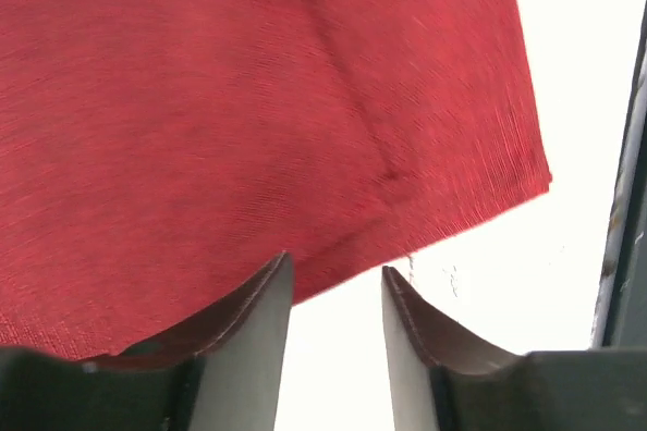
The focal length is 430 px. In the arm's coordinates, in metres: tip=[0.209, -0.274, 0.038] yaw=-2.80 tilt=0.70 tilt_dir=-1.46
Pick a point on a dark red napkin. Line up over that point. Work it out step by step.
Dark red napkin: pixel (211, 114)
Going straight down, the gripper lands at: (325, 258)
Offset right in the image ≈ -0.040 m
Offset up in the image ≈ 0.056 m
Image right, in the arm's axes = (cos(yaw), sin(yaw)) = (cos(-2.80), sin(-2.80)) = (-0.942, -0.335)
Image up, in the arm's axes = (-sin(yaw), cos(yaw)) = (0.335, -0.942)
Move = offset right × image right + offset up × image up = -0.040 × (-0.942, -0.335) + 0.056 × (0.335, -0.942) = (0.056, -0.039) m
Target = tip + move = (0.209, -0.274) + (0.056, -0.039) = (0.265, -0.313) m
Length of the move = √(0.056² + (-0.039)²) = 0.068 m
Lined up already (within 0.02 m)? 0.068 ≥ 0.02, so no
